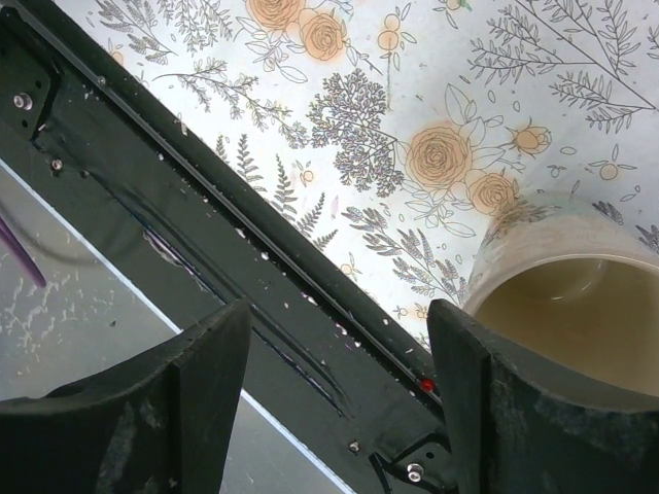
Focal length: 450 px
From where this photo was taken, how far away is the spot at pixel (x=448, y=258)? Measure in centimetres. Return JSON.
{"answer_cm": 30.1}
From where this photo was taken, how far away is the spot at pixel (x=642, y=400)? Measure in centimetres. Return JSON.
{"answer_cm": 6.4}
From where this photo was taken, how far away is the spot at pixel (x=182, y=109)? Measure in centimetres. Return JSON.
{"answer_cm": 33.5}
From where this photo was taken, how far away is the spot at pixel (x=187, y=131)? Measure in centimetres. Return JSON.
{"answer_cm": 34.2}
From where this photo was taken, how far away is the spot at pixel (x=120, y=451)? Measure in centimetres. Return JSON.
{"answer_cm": 6.5}
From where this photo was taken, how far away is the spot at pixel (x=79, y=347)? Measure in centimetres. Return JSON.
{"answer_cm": 46.1}
